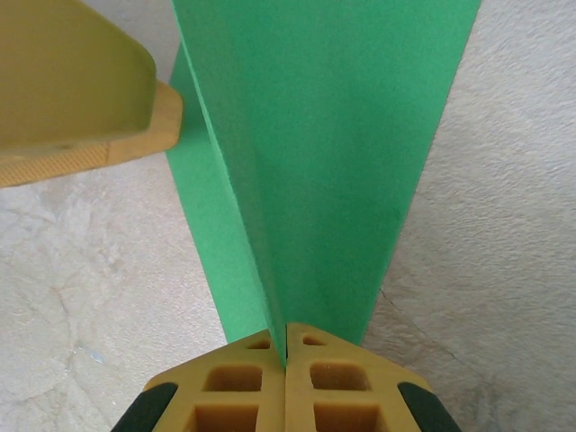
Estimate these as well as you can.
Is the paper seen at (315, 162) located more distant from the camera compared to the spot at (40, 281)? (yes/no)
No.
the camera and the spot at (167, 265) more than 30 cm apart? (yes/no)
No.
